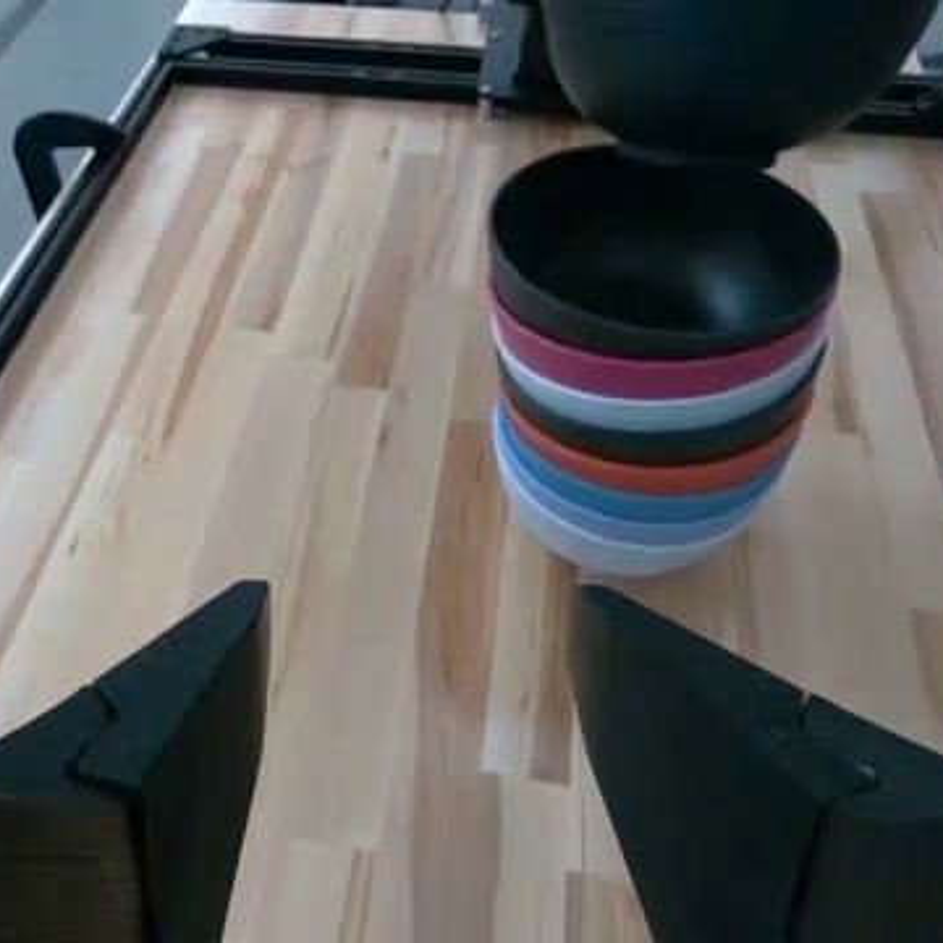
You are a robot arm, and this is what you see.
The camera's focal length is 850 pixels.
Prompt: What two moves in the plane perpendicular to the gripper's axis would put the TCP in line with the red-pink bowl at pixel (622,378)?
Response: In the gripper's own frame, pointing the fingers straight at the red-pink bowl at pixel (622,378) calls for a shift of 96 millimetres to the right and 23 millimetres down.

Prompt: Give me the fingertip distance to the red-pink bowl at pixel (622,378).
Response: The separation between the fingertips and the red-pink bowl at pixel (622,378) measures 258 millimetres.

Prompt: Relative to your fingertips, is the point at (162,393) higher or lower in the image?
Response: The point at (162,393) is higher in the image.

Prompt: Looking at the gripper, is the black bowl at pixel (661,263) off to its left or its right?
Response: To center on the black bowl at pixel (661,263), the arm must translate right.

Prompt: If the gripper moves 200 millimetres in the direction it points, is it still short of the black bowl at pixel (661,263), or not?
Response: yes

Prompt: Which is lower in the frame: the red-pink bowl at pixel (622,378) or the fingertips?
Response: The fingertips are lower in the frame.

